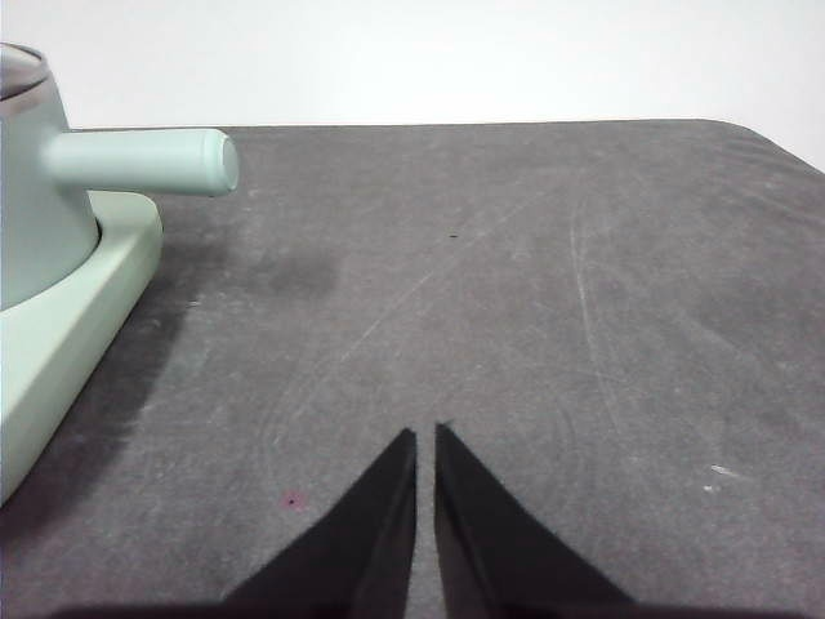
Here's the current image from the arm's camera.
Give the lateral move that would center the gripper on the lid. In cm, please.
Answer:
18.8 cm to the left.
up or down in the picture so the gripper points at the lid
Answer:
Up.
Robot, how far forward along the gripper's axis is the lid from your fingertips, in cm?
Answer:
19.1 cm.
